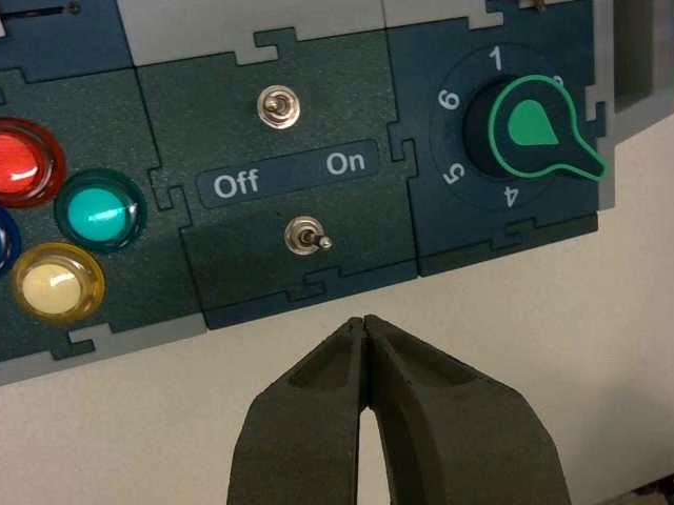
[request] At what distance from the camera does the surface at <484, 271> appear in meters? Just the number.
[reply] 0.328
[request] What is the true 3D distance from the surface at <380, 78> to the green knob at <534, 127> in meters? Just the number.
[reply] 0.066
[request] Report the point-to-point distance between the surface at <173, 224> and the surface at <630, 319>. Answer in meters. Just the number.
[reply] 0.363
[request] How far away does the green knob at <534, 127> sit from the point where this was shot in meters? Just the number.
[reply] 0.186
